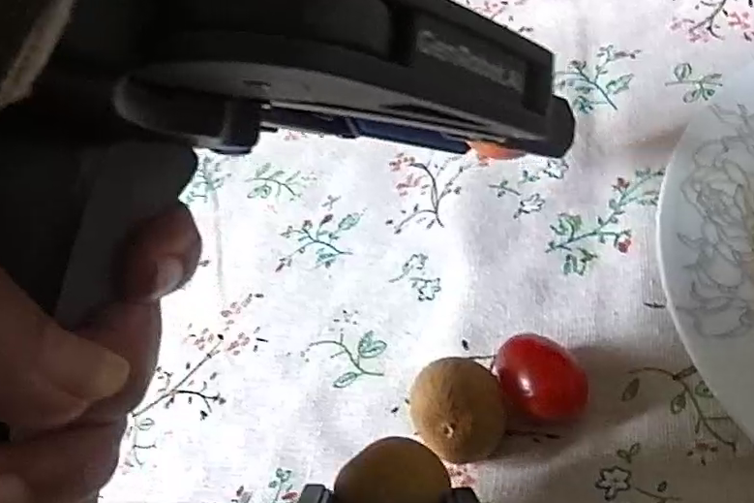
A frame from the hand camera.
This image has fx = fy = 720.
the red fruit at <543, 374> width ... 2.9 centimeters
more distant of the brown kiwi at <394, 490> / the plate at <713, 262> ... the plate
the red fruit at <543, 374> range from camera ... 18.6 centimeters
